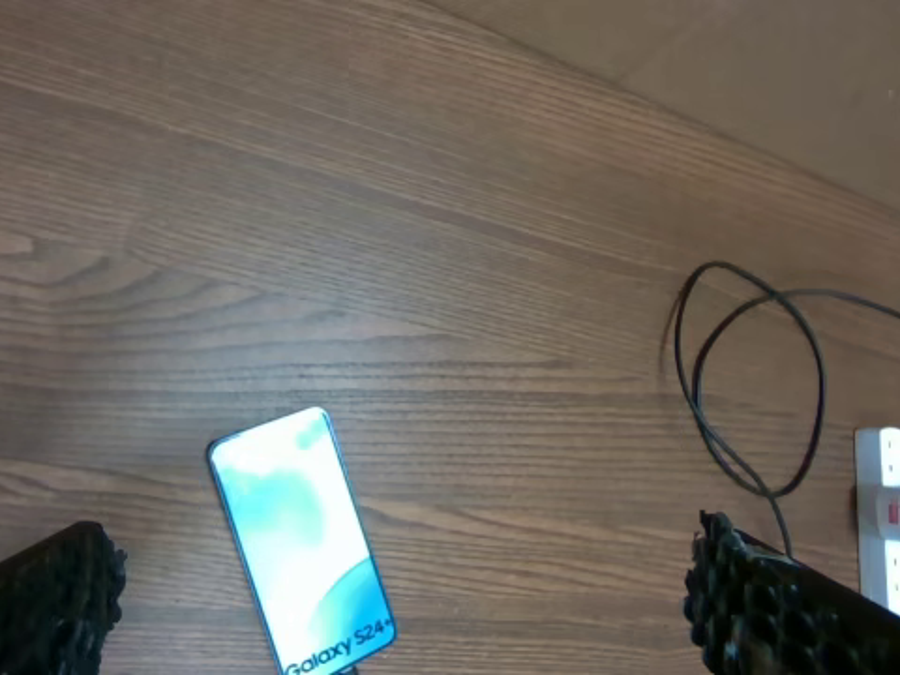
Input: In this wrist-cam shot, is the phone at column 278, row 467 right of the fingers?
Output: No
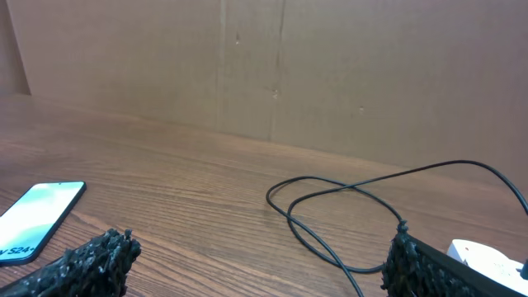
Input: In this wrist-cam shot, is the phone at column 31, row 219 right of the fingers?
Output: No
